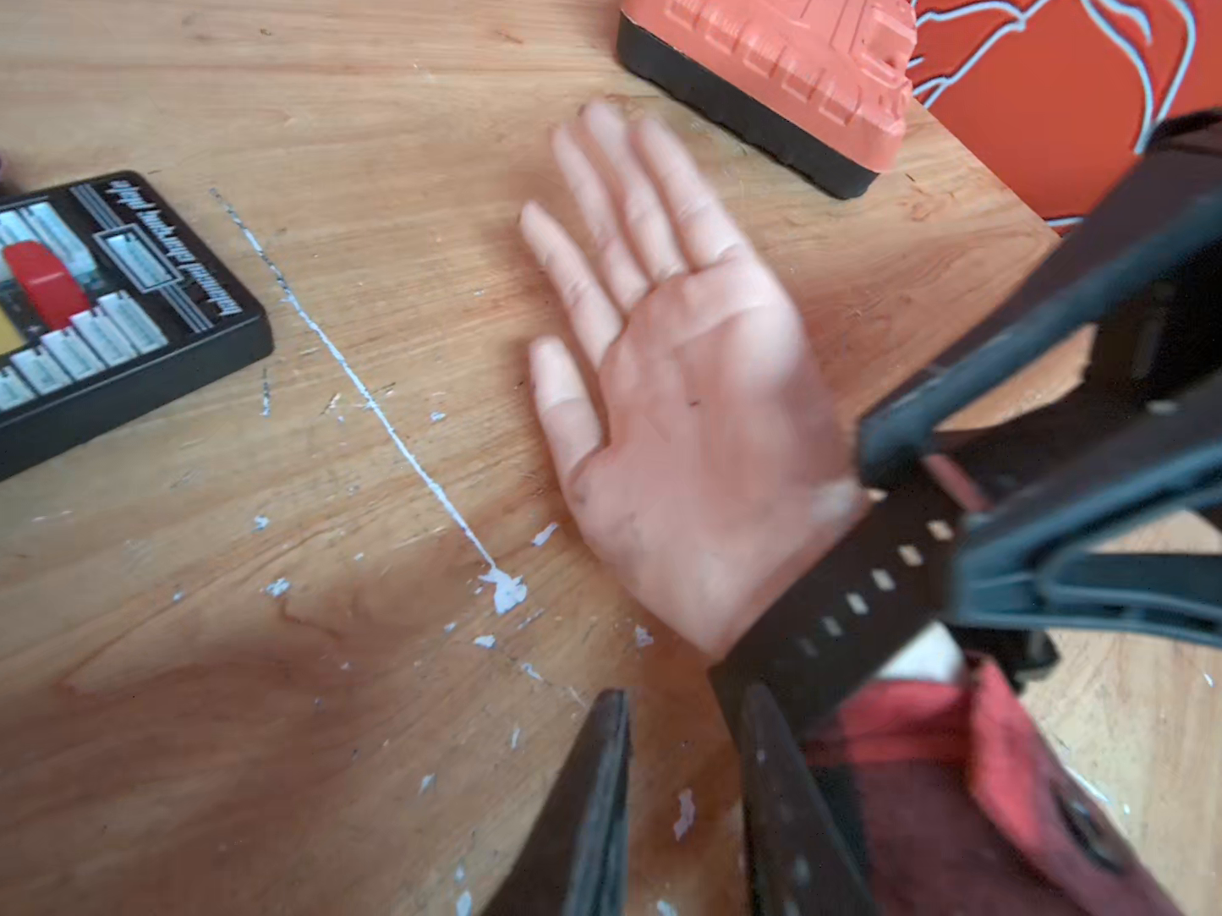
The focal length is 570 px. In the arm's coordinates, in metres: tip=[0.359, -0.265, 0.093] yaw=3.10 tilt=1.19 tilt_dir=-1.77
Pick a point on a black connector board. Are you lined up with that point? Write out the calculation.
Black connector board: at (13, 357)
Where the gripper would land if it went straight down: (576, 780)
Offset right in the image ~ -0.153 m
Offset up in the image ~ 0.072 m
Image right, in the arm's axes = (cos(yaw), sin(yaw)) = (cos(3.10), sin(3.10)) = (-0.999, 0.042)
Image up, in the arm's axes = (-sin(yaw), cos(yaw)) = (-0.042, -0.999)
Move = offset right * image right + offset up * image up = -0.153 * (-0.999, 0.042) + 0.072 * (-0.042, -0.999) = (0.150, -0.078) m
Target = tip + move = (0.359, -0.265) + (0.150, -0.078) = (0.509, -0.343) m
Length of the move = sqrt(0.150**2 + (-0.078)**2) = 0.169 m
Lined up (within 0.02 m)? 0.169 >= 0.02, so no
